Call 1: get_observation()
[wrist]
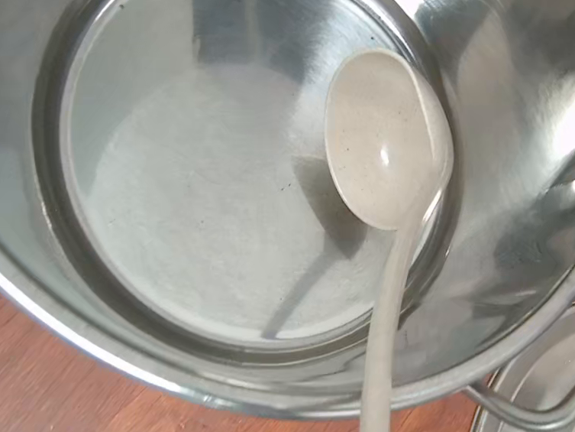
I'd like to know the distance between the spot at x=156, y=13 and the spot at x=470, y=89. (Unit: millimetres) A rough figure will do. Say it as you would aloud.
One hundred ninety-one millimetres.
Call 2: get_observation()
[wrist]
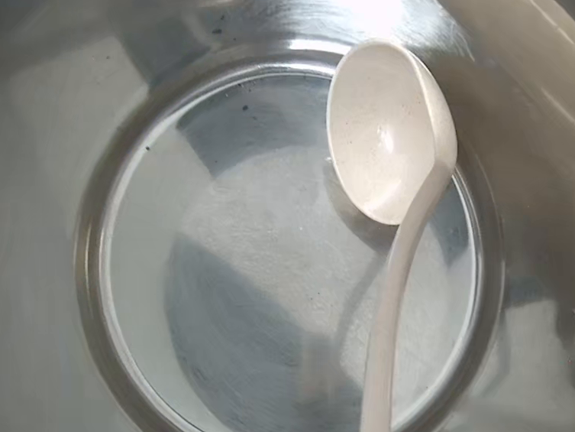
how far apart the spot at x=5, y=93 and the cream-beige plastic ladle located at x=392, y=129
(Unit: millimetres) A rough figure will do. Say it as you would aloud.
One hundred sixty-six millimetres.
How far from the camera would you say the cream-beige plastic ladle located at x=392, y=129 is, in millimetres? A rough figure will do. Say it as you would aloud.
Two hundred sixty millimetres.
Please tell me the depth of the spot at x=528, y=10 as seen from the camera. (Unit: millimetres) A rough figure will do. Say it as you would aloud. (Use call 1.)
Two hundred fifty-nine millimetres.
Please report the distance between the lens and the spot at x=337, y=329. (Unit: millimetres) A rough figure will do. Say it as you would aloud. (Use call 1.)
Three hundred seventeen millimetres.
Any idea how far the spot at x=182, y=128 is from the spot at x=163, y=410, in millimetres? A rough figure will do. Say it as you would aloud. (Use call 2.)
One hundred sixty millimetres.
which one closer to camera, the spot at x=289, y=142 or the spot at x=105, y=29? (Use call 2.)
The spot at x=105, y=29.
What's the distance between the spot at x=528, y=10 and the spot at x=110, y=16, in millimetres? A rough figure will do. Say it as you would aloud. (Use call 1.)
Two hundred thirty-two millimetres.
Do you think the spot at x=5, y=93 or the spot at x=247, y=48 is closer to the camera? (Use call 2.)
The spot at x=5, y=93.
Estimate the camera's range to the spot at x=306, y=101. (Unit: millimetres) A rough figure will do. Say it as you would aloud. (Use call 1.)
Three hundred forty-two millimetres.
